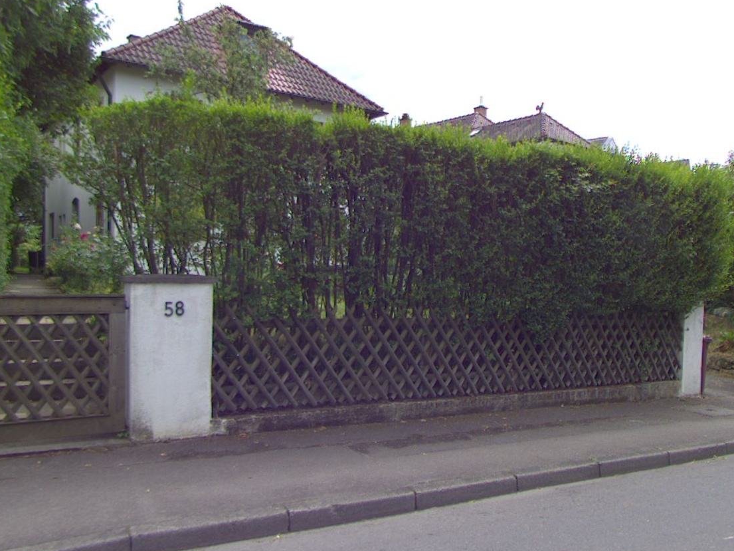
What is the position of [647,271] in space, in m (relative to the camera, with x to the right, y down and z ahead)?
(3.83, -0.05, 8.94)

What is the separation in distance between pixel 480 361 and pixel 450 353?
0.38 meters

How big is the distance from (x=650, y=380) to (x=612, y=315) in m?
1.47

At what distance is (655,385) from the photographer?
31.1 feet

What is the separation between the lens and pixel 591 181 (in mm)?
7963

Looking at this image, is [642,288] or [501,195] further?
[642,288]

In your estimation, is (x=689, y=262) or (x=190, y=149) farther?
(x=689, y=262)

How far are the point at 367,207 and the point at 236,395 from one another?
7.04 ft

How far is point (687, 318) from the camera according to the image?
977cm

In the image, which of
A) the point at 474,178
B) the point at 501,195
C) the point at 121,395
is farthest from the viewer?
the point at 501,195

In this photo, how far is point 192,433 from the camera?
579 cm

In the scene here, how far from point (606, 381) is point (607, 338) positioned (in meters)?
0.64

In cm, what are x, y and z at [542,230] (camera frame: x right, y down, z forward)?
(203, -49, 762)

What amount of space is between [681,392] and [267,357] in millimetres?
6774

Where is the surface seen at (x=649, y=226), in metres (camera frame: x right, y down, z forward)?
(3.72, -0.61, 8.66)

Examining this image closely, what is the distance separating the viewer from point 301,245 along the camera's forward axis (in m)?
6.45

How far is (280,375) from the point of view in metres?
6.27

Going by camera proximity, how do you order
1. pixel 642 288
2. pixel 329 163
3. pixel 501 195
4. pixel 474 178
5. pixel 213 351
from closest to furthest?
pixel 213 351 < pixel 329 163 < pixel 474 178 < pixel 501 195 < pixel 642 288

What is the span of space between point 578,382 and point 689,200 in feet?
10.3

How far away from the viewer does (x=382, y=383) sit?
6817 millimetres

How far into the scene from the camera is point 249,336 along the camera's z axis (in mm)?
6096

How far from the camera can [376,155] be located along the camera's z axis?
252 inches

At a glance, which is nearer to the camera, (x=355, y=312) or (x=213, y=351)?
(x=213, y=351)
